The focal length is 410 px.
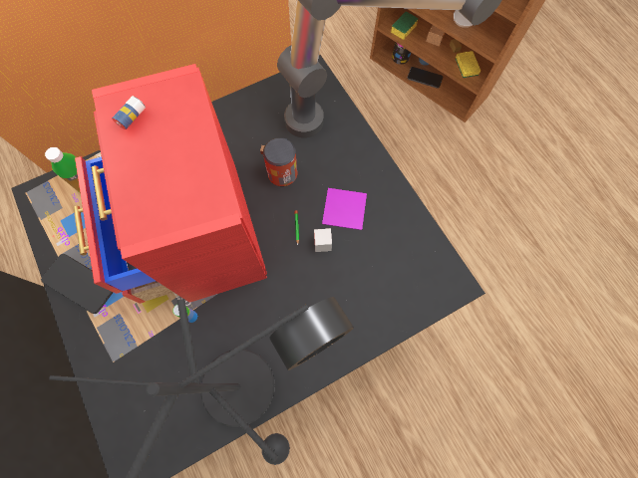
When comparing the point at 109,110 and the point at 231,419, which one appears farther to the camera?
the point at 231,419

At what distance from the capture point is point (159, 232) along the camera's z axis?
62.0 cm

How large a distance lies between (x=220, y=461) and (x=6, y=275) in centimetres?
93.6

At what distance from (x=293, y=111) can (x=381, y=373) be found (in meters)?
1.01

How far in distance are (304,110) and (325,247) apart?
13.32 inches

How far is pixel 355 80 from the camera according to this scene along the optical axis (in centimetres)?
197.3

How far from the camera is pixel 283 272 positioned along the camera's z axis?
37.57 inches

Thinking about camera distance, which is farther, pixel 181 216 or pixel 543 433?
pixel 543 433

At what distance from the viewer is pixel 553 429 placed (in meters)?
1.47

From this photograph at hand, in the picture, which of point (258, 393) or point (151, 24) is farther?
point (151, 24)

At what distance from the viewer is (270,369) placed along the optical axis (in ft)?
2.86

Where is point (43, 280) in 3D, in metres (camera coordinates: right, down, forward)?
(-0.624, 0.094, 0.935)

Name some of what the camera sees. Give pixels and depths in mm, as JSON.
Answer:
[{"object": "block", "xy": [323, 240], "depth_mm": 926}, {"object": "battery", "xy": [129, 113], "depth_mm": 663}, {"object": "tile", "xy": [344, 208], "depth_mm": 1005}, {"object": "phone", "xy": [76, 284], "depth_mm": 933}]

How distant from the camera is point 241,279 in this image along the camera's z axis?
893mm

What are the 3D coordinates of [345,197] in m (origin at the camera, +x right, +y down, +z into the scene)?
(0.065, -0.102, 1.015)

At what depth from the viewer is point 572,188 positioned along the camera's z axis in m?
1.79

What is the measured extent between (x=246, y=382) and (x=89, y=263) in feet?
1.52

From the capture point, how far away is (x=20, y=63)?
99.4cm
